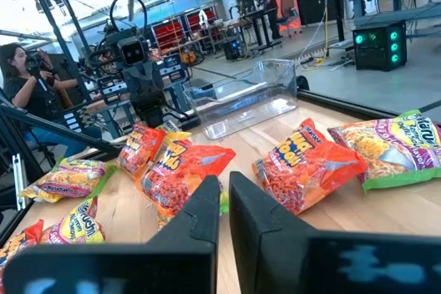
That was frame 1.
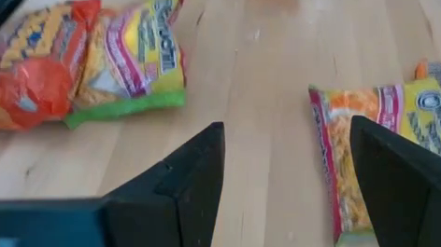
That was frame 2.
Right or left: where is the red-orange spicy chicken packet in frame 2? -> left
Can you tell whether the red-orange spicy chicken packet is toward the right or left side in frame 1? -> right
